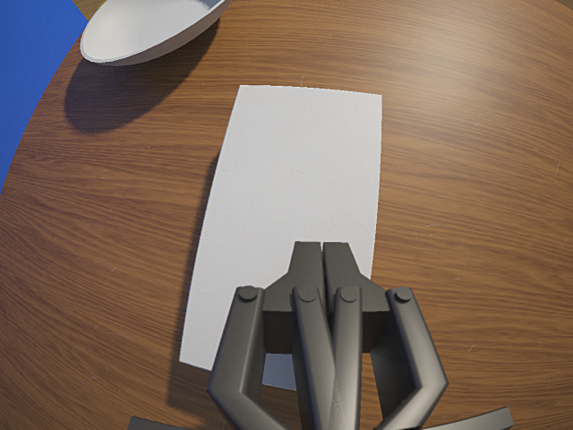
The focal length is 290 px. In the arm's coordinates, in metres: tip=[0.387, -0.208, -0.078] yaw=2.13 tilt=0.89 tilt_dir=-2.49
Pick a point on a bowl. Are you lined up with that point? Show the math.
Bowl: at (145, 29)
Where the gripper would land, going straight down: (319, 270)
Error right in the image ≈ -0.155 m
Error up in the image ≈ 0.207 m
Image right, in the arm's axes = (cos(yaw), sin(yaw)) = (cos(2.13), sin(2.13)) = (-0.531, 0.848)
Image up, in the arm's axes = (-sin(yaw), cos(yaw)) = (-0.848, -0.531)
Move = error right × image right + error up × image up = -0.155 × (-0.531, 0.848) + 0.207 × (-0.848, -0.531) = (-0.093, -0.241) m
Target = tip + move = (0.387, -0.208) + (-0.093, -0.241) = (0.294, -0.449) m
Length of the move = √((-0.093)² + (-0.241)²) = 0.258 m
Lined up (within 0.02 m)? 0.258 ≥ 0.02, so no
